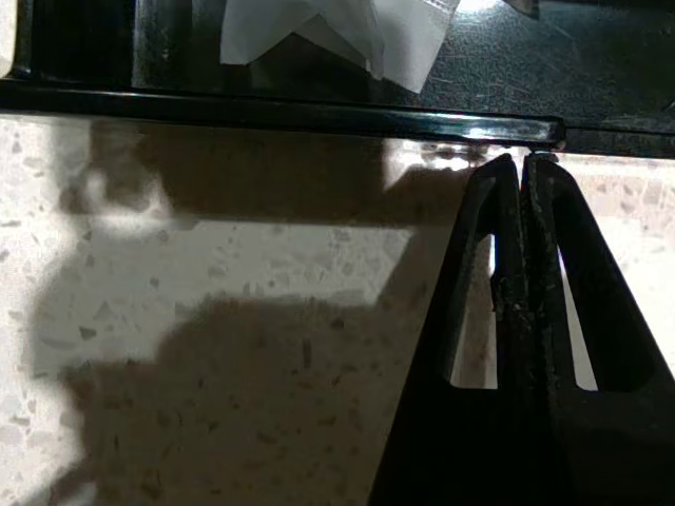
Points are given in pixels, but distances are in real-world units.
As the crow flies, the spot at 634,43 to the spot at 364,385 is 98 mm.
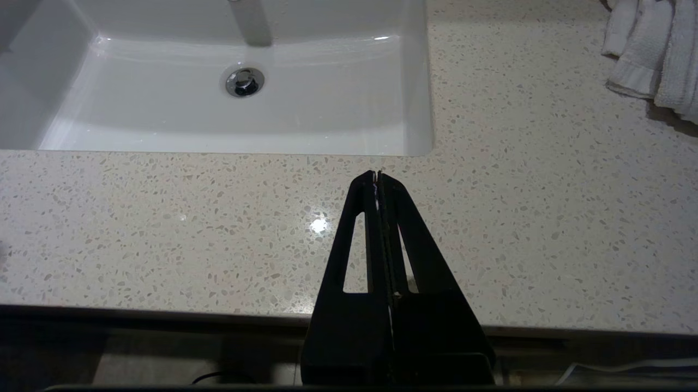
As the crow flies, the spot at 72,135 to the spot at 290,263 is 415 mm.
